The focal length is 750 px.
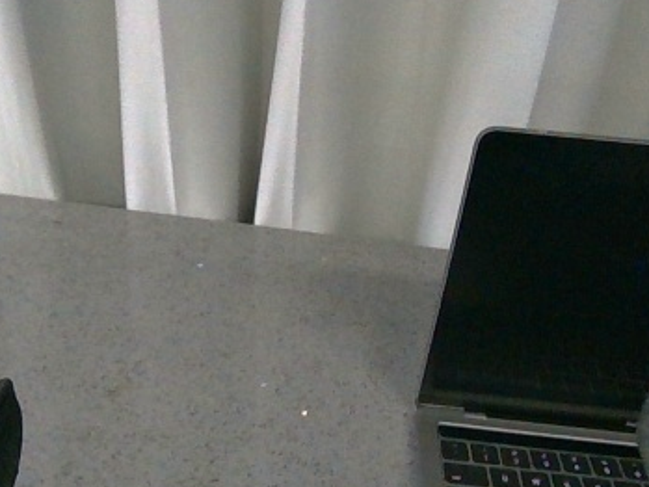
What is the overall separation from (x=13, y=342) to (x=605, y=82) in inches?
20.13

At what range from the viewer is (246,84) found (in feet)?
2.185

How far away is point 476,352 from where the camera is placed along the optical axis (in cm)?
47.8

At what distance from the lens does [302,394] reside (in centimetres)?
51.4

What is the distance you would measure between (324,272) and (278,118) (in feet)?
0.461

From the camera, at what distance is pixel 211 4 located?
60.0cm

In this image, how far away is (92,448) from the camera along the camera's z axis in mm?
450

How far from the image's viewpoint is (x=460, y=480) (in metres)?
0.455

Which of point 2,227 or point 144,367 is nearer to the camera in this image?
point 144,367

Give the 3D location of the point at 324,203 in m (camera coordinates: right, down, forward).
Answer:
(-0.001, -0.038, 0.706)

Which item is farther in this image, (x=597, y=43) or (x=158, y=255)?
(x=158, y=255)

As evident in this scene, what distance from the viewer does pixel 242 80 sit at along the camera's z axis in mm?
659

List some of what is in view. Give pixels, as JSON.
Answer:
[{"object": "laptop", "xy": [590, 408]}]

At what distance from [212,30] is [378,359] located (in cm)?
30.0

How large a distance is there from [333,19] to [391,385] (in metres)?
0.289

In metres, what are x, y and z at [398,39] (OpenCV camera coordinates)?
(0.062, -0.172, 0.639)

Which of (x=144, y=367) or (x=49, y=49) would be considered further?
(x=49, y=49)

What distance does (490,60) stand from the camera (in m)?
0.613
